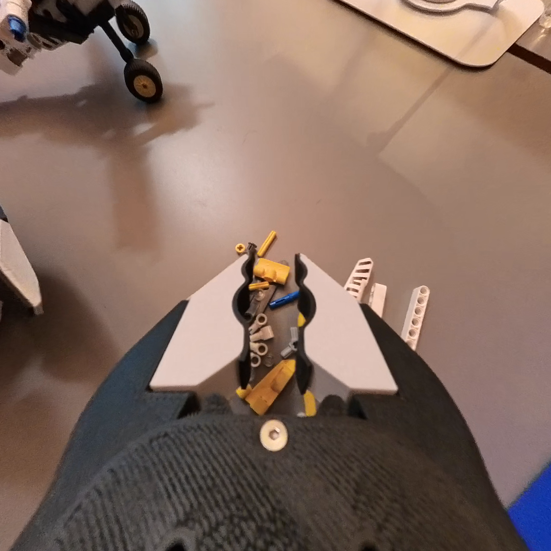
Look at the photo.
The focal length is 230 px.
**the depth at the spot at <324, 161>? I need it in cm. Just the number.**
20

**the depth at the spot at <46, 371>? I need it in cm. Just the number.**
15

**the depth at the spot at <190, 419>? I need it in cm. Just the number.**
5

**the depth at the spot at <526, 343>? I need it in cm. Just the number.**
16

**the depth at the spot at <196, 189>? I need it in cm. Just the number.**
20

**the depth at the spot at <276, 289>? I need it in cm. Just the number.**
17

